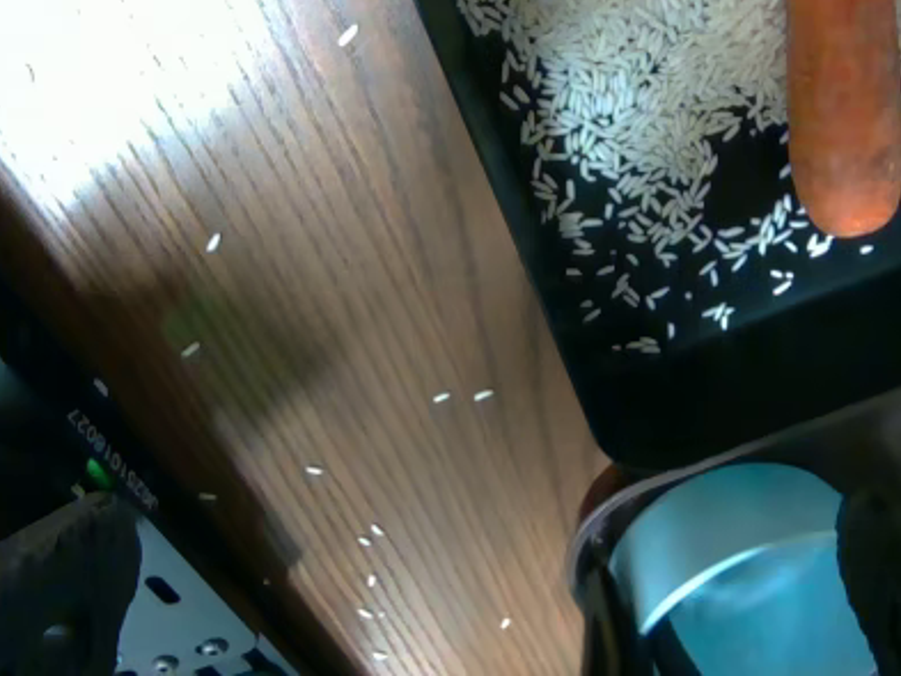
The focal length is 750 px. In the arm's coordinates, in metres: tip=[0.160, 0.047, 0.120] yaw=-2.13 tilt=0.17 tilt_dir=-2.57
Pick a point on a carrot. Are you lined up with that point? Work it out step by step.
Carrot: pixel (847, 161)
Going straight down, the gripper lands at: (414, 148)
Gap right in the image: about 0.111 m
Gap up in the image: about 0.004 m
Image right, in the arm's axes = (cos(yaw), sin(yaw)) = (cos(-2.13), sin(-2.13)) = (-0.531, -0.848)
Image up, in the arm's axes = (-sin(yaw), cos(yaw)) = (0.848, -0.531)
Move = gap right * image right + gap up * image up = 0.111 * (-0.531, -0.848) + 0.004 * (0.848, -0.531) = (-0.056, -0.096) m
Goal = tip + move = (0.160, 0.047) + (-0.056, -0.096) = (0.104, -0.049) m
Length of the move = sqrt((-0.056)^2 + (-0.096)^2) = 0.111 m
Lined up (within 0.02 m)? 0.111 >= 0.02, so no
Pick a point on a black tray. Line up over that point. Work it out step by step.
Black tray: pixel (892, 312)
Going straight down, the gripper lands at: (414, 148)
Gap right in the image: about 0.154 m
Gap up in the image: about -0.057 m
Image right, in the arm's axes = (cos(yaw), sin(yaw)) = (cos(-2.13), sin(-2.13)) = (-0.531, -0.848)
Image up, in the arm's axes = (-sin(yaw), cos(yaw)) = (0.848, -0.531)
Move = gap right * image right + gap up * image up = 0.154 * (-0.531, -0.848) + (-0.057) * (0.848, -0.531) = (-0.130, -0.100) m
Goal = tip + move = (0.160, 0.047) + (-0.130, -0.100) = (0.030, -0.053) m
Length of the move = sqrt((-0.130)^2 + (-0.100)^2) = 0.164 m
Lined up to begin with (within 0.02 m)? 0.164 >= 0.02, so no
